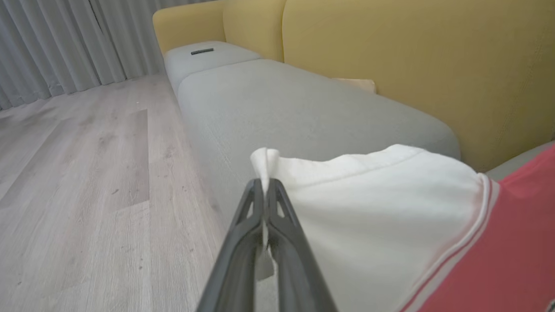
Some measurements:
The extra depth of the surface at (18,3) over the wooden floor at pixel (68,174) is 3.4 ft.
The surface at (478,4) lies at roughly 1.8 ft from the camera.
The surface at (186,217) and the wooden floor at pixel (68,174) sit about 2.8 ft from each other.
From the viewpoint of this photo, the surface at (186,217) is 2.9 ft away.
